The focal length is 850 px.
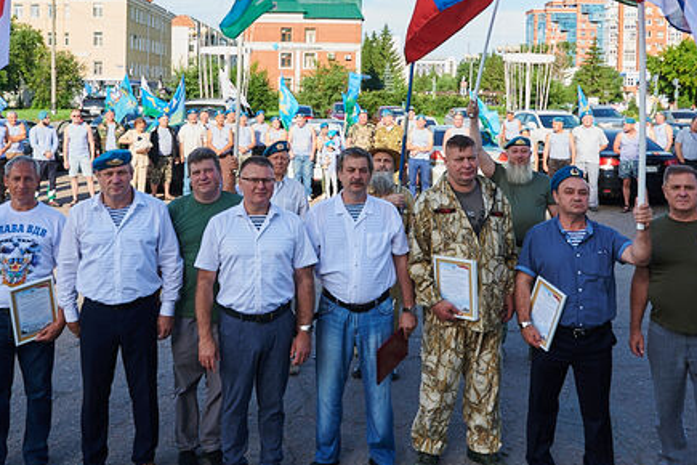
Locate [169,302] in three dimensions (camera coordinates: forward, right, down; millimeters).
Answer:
(4704, -986, 370)

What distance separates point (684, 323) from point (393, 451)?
67.3 inches

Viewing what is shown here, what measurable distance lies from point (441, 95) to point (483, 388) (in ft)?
193

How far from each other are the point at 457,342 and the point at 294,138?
11.4 metres

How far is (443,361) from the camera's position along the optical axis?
16.4ft

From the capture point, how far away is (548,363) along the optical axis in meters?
4.82

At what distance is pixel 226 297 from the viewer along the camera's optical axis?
4596 millimetres

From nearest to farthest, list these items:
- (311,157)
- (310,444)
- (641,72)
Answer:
1. (641,72)
2. (310,444)
3. (311,157)

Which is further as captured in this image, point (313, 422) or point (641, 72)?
point (313, 422)

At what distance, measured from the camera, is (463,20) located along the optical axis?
5741mm

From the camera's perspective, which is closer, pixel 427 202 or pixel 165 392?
pixel 427 202

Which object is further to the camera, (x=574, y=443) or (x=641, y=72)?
(x=574, y=443)

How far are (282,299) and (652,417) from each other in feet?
9.13

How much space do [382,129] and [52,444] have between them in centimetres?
836

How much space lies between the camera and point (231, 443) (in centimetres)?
470

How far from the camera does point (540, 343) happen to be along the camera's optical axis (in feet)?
15.7

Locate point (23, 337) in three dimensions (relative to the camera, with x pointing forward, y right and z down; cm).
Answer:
(452, -172, 54)

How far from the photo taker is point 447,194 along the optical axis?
4.97 meters

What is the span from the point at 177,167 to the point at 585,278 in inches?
503

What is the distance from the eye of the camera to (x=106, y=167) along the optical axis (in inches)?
179

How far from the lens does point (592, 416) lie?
486 centimetres

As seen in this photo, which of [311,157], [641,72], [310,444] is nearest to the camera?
[641,72]

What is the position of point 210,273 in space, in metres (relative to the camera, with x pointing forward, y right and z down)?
(4.61, -0.75, 0.21)
